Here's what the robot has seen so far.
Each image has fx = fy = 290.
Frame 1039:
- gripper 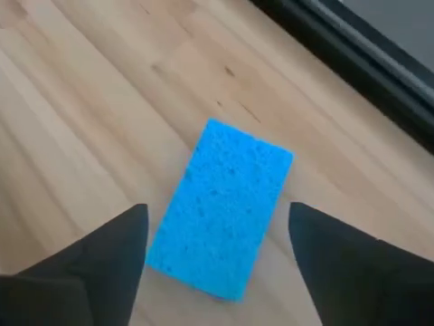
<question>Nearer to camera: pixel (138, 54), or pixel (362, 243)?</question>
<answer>pixel (362, 243)</answer>
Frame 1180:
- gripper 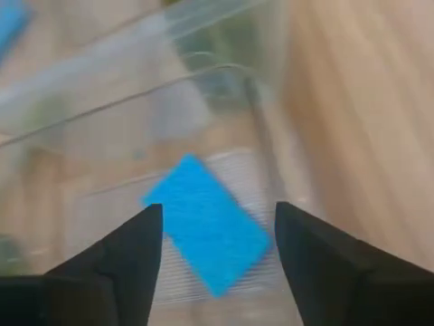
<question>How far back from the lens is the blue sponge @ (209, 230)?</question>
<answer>23.0 centimeters</answer>
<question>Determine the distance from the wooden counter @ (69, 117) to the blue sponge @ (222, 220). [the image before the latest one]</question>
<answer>13.4 centimeters</answer>
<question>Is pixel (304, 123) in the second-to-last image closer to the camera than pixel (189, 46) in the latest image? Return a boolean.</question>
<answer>true</answer>
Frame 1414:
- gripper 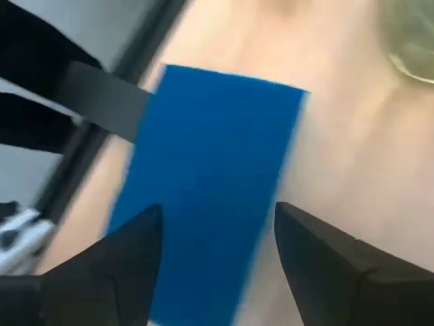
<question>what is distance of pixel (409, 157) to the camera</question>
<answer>11.4 centimeters</answer>
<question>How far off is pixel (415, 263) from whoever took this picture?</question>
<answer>10.8 centimeters</answer>
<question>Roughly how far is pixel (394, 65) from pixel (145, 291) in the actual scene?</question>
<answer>12.3 centimeters</answer>
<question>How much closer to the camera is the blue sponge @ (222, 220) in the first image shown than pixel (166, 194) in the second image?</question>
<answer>6.4 centimeters</answer>
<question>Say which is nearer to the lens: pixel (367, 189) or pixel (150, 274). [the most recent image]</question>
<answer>pixel (150, 274)</answer>
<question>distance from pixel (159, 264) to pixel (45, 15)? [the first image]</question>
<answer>22.7 centimeters</answer>
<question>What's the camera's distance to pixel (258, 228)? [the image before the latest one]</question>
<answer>22.3 centimeters</answer>
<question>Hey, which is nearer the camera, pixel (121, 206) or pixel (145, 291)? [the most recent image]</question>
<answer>pixel (145, 291)</answer>
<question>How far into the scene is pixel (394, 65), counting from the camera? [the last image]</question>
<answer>12.1 centimeters</answer>
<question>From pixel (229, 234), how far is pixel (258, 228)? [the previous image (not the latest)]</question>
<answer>2.2 centimeters</answer>
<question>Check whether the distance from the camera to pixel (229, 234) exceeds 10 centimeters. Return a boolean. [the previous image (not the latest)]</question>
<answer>true</answer>
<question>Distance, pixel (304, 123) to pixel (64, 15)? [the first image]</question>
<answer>21.8 centimeters</answer>
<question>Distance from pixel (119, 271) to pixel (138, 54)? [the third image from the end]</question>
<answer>19.9 centimeters</answer>
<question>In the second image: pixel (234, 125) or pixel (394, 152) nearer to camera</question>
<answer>pixel (394, 152)</answer>
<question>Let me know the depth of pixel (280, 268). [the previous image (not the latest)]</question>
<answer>22.7 centimeters</answer>
